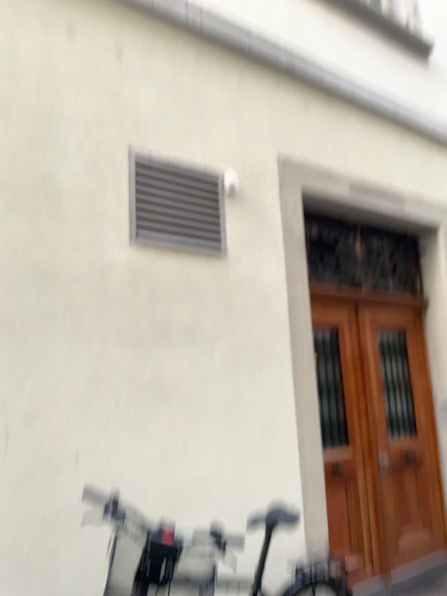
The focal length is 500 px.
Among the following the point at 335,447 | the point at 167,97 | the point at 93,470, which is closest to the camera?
the point at 93,470

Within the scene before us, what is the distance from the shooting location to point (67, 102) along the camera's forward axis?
244cm

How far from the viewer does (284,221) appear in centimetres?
316

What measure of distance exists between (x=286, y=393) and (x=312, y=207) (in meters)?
1.46

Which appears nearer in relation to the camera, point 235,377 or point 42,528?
point 42,528

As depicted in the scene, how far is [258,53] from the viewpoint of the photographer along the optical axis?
3.27 metres

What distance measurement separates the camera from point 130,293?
8.06 feet

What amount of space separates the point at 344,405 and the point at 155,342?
180 centimetres

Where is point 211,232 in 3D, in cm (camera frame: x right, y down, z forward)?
(-7, -36, 287)

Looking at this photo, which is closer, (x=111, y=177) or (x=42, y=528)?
(x=42, y=528)

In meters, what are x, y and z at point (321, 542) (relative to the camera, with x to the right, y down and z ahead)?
(0.55, 1.41, 2.88)

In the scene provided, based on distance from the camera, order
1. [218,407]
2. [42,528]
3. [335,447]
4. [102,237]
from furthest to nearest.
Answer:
[335,447]
[218,407]
[102,237]
[42,528]

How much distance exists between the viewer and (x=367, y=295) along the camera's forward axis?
3.96 meters

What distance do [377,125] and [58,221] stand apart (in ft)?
9.27

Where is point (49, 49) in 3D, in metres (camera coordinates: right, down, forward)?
(-0.85, -1.20, 2.44)

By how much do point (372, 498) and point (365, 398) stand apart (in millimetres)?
705

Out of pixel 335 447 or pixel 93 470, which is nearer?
pixel 93 470

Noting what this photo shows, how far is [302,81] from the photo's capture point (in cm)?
354

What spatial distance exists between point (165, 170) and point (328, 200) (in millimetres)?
1357

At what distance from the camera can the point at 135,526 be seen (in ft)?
7.36

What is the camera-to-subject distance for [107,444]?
2246mm

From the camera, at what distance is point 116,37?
269 cm

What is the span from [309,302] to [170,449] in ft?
5.24
